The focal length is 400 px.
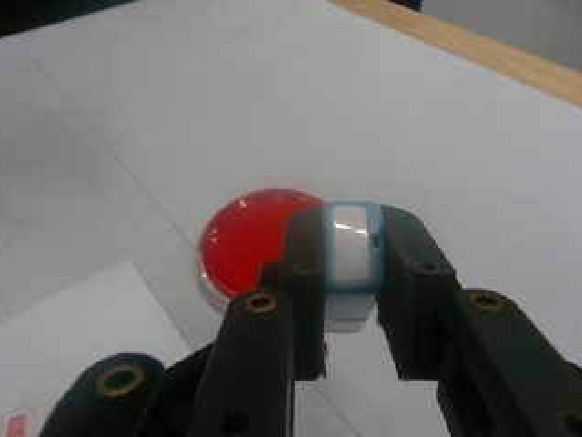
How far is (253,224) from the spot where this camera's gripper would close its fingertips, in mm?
111

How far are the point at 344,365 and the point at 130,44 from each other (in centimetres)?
36.6

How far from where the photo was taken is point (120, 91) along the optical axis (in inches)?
13.29

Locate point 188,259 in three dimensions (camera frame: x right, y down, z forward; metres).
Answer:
(-0.056, 0.023, 0.220)

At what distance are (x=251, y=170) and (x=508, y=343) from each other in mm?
221

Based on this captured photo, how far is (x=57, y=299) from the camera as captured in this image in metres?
0.207

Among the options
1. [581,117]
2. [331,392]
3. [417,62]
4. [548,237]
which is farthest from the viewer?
[417,62]

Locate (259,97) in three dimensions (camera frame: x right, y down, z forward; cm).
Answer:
(-2.5, -9.8, 32.3)

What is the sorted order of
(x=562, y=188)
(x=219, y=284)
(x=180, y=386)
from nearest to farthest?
(x=180, y=386) < (x=219, y=284) < (x=562, y=188)

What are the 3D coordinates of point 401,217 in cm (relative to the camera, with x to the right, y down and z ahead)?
(2.7, 0.0, 9.6)

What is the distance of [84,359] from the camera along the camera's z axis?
18.5 cm

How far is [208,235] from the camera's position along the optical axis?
0.211 metres

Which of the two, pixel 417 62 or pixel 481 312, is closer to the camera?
pixel 481 312

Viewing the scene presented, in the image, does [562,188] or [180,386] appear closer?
[180,386]

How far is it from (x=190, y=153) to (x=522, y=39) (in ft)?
5.432

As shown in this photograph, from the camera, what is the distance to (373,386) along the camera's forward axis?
0.551 ft

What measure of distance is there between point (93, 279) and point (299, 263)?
0.173 meters

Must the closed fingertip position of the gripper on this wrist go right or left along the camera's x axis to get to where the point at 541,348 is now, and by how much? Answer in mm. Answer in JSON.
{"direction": "right", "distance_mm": 23}

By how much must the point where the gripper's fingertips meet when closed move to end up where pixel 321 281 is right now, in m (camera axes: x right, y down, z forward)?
(-0.009, 0.004, -0.036)

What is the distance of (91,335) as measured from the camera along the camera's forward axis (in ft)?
0.632

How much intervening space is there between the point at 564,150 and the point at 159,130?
0.960ft

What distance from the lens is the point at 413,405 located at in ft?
0.531

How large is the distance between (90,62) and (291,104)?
0.200 meters

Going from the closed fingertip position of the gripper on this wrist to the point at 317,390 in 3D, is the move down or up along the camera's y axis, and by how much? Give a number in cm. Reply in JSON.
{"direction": "down", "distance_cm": 6.6}

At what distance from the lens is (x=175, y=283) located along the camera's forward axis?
0.210m

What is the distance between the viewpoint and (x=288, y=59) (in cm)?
36.4

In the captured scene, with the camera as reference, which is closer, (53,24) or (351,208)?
(351,208)
